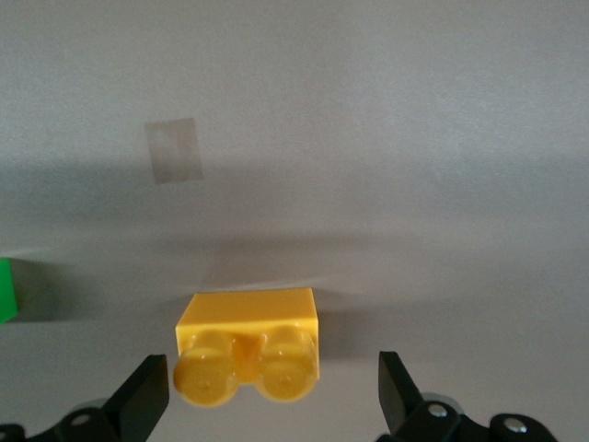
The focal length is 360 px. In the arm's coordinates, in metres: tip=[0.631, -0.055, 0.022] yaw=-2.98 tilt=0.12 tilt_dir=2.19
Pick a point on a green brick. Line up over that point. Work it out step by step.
Green brick: pixel (9, 310)
Going straight down, the gripper lands at: (274, 359)
Error right in the picture ~ -0.133 m
Error up in the picture ~ 0.019 m
Picture right, in the arm's axes = (cos(yaw), sin(yaw)) = (cos(-2.98), sin(-2.98)) = (-0.987, -0.161)
Picture up, in the arm's axes = (-sin(yaw), cos(yaw)) = (0.161, -0.987)
Move = error right * picture right + error up * picture up = -0.133 * (-0.987, -0.161) + 0.019 * (0.161, -0.987) = (0.134, 0.003) m
Goal = tip + move = (0.631, -0.055) + (0.134, 0.003) = (0.765, -0.052) m
Length of the move = sqrt(0.134**2 + 0.003**2) = 0.134 m
Already lined up (within 0.02 m)? 0.134 >= 0.02, so no
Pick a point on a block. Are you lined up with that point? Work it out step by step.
Block: pixel (237, 338)
Going straight down, the gripper lands at: (274, 359)
Error right in the picture ~ -0.016 m
Error up in the picture ~ 0.015 m
Picture right, in the arm's axes = (cos(yaw), sin(yaw)) = (cos(-2.98), sin(-2.98)) = (-0.987, -0.161)
Picture up, in the arm's axes = (-sin(yaw), cos(yaw)) = (0.161, -0.987)
Move = error right * picture right + error up * picture up = -0.016 * (-0.987, -0.161) + 0.015 * (0.161, -0.987) = (0.018, -0.012) m
Goal = tip + move = (0.631, -0.055) + (0.018, -0.012) = (0.649, -0.067) m
Length of the move = sqrt(0.018**2 + (-0.012)**2) = 0.022 m
Lined up (within 0.02 m)? 0.022 >= 0.02, so no
